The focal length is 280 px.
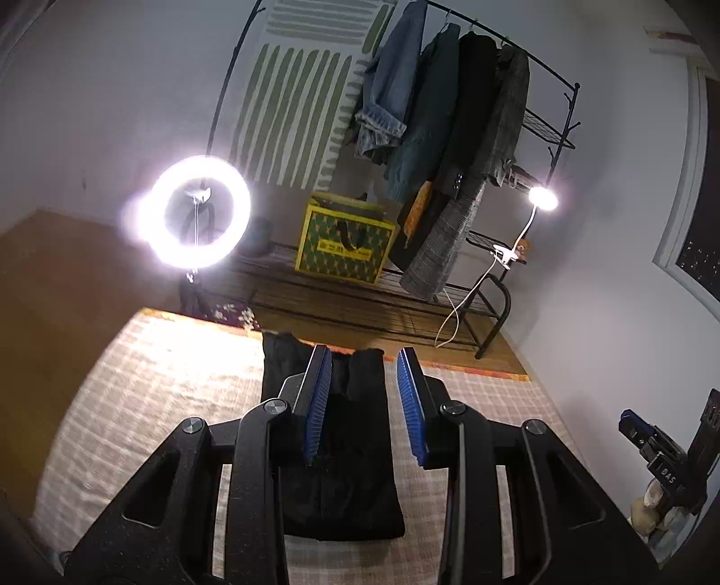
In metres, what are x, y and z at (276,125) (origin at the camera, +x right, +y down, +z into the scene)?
(-0.285, -0.547, 0.809)

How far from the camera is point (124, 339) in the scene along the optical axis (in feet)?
1.464

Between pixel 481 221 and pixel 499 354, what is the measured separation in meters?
0.772

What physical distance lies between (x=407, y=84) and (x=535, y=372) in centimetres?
152.1

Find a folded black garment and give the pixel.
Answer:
[346, 450]

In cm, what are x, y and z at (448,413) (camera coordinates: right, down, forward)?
(2.7, 4.0, 7.5)

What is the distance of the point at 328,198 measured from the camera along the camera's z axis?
3.329ft

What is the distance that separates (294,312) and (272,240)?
33.4 centimetres

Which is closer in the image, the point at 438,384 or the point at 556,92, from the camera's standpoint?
the point at 438,384

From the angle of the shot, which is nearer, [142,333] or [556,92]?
[142,333]

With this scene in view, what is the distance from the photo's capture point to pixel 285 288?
1325 millimetres

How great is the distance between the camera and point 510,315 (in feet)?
5.292

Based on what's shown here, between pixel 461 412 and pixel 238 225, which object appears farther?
pixel 238 225

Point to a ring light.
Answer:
[201,211]

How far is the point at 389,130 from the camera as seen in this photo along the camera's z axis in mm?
635

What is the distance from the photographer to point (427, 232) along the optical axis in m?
0.963

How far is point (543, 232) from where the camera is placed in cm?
143.9

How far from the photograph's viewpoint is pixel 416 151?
2.345 ft

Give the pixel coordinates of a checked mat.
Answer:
(149, 373)

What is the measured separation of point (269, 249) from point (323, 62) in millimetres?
770
